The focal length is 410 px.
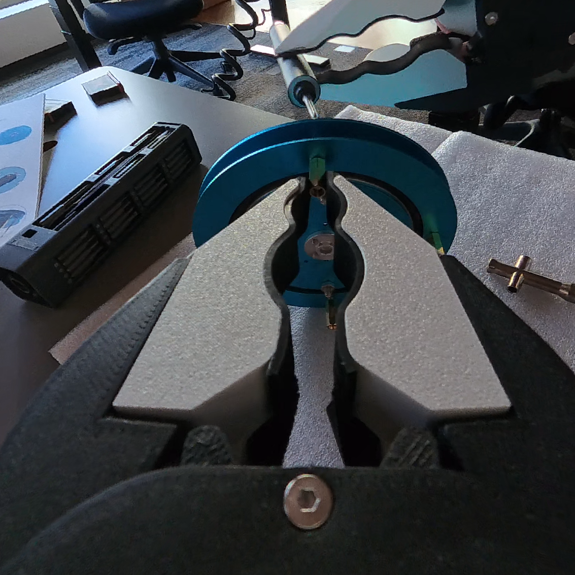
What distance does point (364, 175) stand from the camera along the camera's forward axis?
0.155 meters

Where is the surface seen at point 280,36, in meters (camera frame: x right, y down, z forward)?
(-0.004, -0.153, 0.225)

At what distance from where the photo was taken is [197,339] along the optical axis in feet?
0.264

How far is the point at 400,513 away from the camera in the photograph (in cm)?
5.4

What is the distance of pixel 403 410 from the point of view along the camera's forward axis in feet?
0.224

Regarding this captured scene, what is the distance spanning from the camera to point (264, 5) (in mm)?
2790

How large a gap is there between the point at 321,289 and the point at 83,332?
151 mm

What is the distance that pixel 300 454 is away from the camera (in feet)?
0.645

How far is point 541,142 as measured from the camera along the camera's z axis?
1075 millimetres

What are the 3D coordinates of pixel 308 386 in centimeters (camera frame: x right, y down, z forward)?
(1.2, 4.6, 21.4)

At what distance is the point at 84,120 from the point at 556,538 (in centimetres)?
54.3

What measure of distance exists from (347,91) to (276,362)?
0.630 feet

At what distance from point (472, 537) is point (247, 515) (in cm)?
2.6

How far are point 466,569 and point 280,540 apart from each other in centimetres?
2.1

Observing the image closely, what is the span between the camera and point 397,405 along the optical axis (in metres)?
0.069

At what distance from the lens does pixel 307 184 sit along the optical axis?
0.126 m

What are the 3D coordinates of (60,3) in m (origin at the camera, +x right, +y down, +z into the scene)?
(-0.755, -0.953, 1.282)
